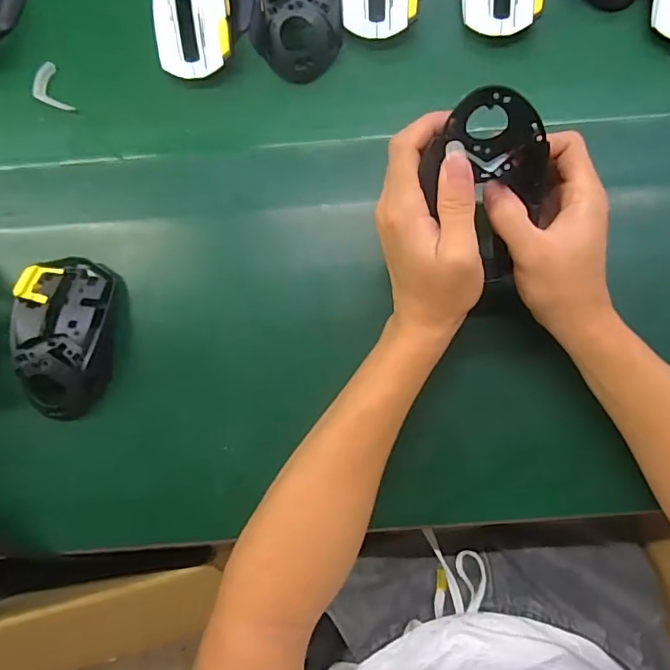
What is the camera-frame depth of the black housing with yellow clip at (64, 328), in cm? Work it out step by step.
Opposite edges: (69, 257), (55, 419)
True size across the line of sight ≈ 12.2 cm
Apparent size = sqrt((69 - 55)^2 + (419 - 257)^2) = 163 px
Focal length ≈ 530 px
Distance = focal length * true size / apparent size = 530 * 12.2 / 163 = 39.7 cm
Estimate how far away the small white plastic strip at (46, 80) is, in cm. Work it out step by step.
Opposite edges: (46, 61), (71, 113)
True size across the line of sight ≈ 4.8 cm
Apparent size = sqrt((71 - 46)^2 + (113 - 61)^2) = 58 px
Distance = focal length * true size / apparent size = 530 * 4.8 / 58 = 43.9 cm
